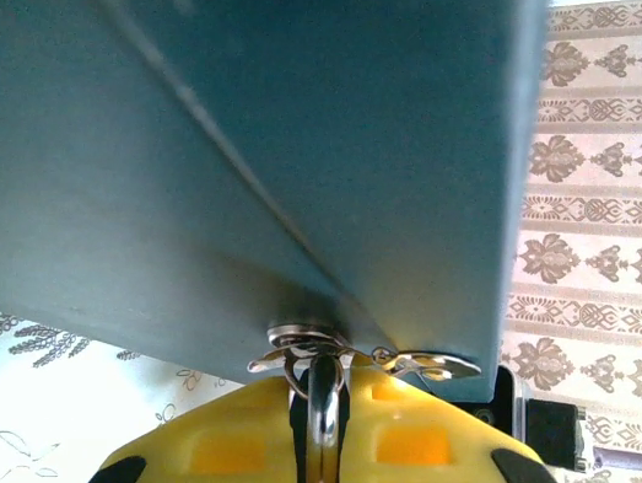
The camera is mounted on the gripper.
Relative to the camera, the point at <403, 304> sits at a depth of 6.9 cm.
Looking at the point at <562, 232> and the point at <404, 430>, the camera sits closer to the point at <404, 430>.
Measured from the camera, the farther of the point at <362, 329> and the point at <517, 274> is the point at <517, 274>.
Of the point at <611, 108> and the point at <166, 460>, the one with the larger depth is the point at <611, 108>.
